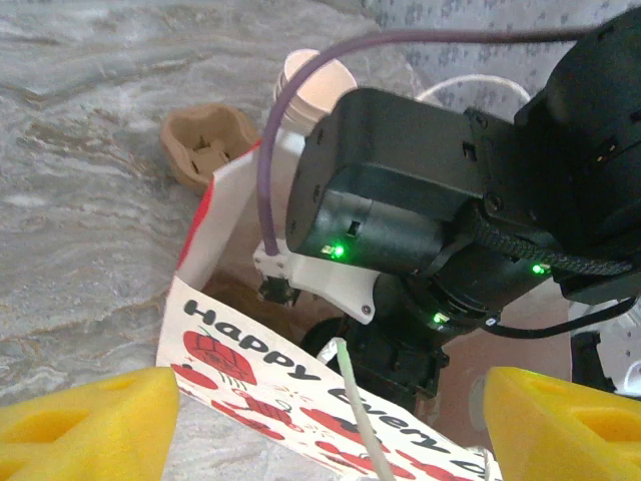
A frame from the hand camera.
Q: the camera and the point at (314, 43) less than 0.5 metres apart?
Options: Yes | No
A: No
Q: The point at (5, 170) is how far from the camera?
Options: 0.668 metres | 0.234 metres | 0.138 metres | 0.395 metres
A: 0.395 metres
Q: The point at (458, 410) and the point at (44, 418): which one is nearer to the camera?
Options: the point at (458, 410) | the point at (44, 418)
A: the point at (44, 418)
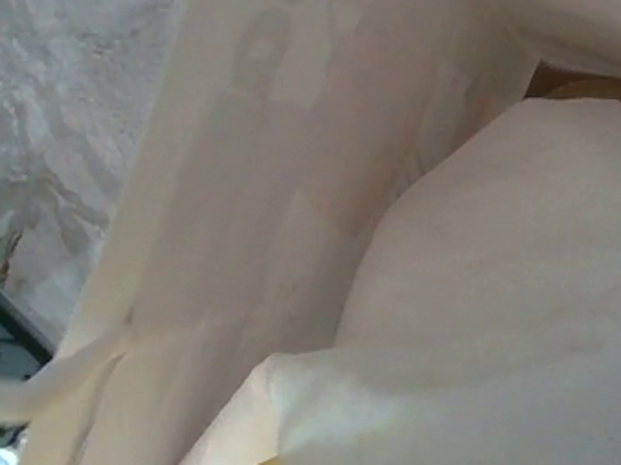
Q: the camera and the point at (304, 265) less than 0.1 metres apart?
Options: No | Yes
A: No
Q: The point at (388, 124) is how far from the camera?
Options: 0.252 metres | 0.141 metres
A: 0.141 metres
Q: The point at (46, 353) and the point at (118, 272): which one is nearer to the camera?
Options: the point at (118, 272) | the point at (46, 353)
A: the point at (118, 272)
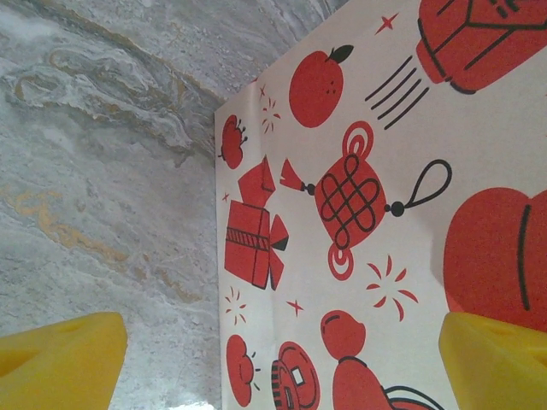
Q: the camera and the point at (195, 155) less than 0.47 metres apart?
Options: Yes | No
A: Yes
Q: The point at (104, 221) is how far from the camera?
Options: 0.355 metres | 0.193 metres
A: 0.193 metres
Q: The point at (476, 62) and the point at (179, 365): which one is nearer to the camera?
Options: the point at (179, 365) | the point at (476, 62)
A: the point at (476, 62)
